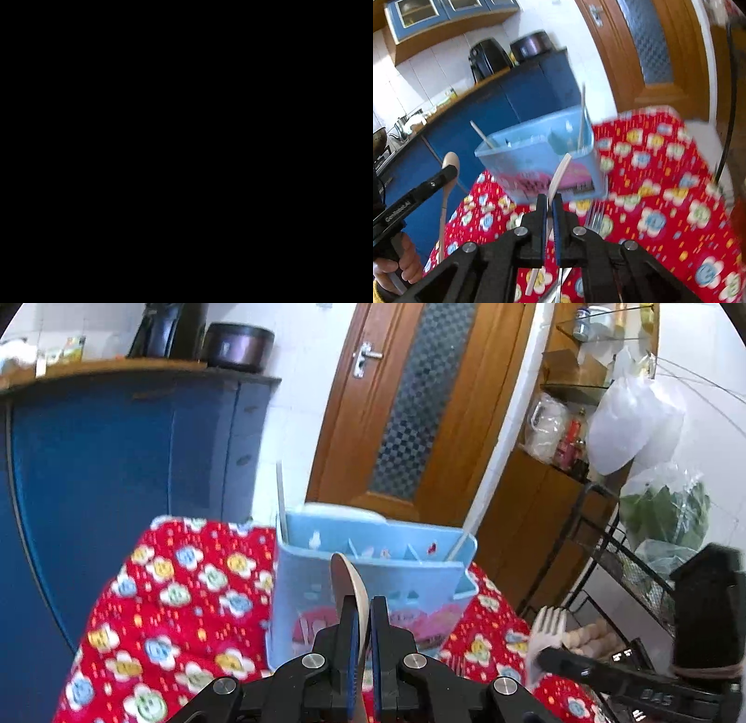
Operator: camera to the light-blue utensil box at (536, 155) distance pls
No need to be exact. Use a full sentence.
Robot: From where the picture was taken, the light-blue utensil box at (536, 155) is about 22 centimetres away.
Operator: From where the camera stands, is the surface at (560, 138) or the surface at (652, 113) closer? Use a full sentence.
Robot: Between the surface at (560, 138) and the surface at (652, 113), the one that comes first in depth is the surface at (560, 138).
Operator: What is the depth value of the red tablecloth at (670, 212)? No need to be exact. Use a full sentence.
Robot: The distance between the lens and the red tablecloth at (670, 212) is 18 centimetres.
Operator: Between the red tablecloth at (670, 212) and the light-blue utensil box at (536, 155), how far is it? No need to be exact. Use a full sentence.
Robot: The distance separating the light-blue utensil box at (536, 155) and the red tablecloth at (670, 212) is roughly 20 centimetres.
